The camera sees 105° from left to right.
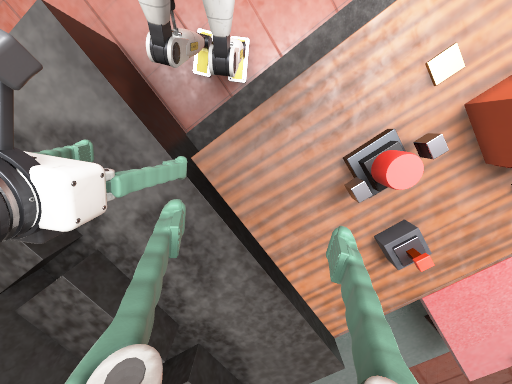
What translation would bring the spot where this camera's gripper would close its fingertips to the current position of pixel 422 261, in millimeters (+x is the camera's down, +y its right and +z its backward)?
(140, 412, -318)

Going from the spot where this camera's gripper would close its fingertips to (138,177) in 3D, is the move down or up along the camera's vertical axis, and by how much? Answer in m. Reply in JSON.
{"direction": "up", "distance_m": 0.048}

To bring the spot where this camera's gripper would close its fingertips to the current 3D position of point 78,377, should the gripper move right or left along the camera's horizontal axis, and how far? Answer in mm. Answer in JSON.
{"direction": "left", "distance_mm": 50}

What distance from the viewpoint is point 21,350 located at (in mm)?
876

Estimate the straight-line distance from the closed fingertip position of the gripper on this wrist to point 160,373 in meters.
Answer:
0.123

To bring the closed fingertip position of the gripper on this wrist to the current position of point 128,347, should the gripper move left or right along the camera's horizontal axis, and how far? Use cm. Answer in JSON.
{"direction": "left", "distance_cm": 4.0}

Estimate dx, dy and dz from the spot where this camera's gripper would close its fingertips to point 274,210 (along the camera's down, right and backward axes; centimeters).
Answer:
(2.2, 5.2, -40.7)

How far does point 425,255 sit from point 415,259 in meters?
0.024

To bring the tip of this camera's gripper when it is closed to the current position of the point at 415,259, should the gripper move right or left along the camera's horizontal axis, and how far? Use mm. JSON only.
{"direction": "right", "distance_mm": 401}

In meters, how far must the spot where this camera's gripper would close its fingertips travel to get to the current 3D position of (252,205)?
0.403

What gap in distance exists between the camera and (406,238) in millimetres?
541

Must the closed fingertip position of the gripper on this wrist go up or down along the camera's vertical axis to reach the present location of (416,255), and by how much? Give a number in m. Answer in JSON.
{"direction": "down", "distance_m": 0.133}

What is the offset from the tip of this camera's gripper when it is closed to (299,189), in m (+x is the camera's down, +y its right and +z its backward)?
(-0.039, 0.121, -0.386)

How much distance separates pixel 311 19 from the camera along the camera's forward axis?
1.081 metres

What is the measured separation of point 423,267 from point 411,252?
0.140ft

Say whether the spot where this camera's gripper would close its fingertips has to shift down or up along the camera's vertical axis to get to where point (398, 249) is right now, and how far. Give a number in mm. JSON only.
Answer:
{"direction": "down", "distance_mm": 125}

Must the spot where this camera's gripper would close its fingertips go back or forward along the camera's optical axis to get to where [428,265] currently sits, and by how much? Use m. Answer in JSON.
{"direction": "forward", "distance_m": 0.322}

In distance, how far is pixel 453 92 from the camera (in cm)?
48.1

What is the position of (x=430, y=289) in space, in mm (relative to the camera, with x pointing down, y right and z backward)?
(324, 580, -658)
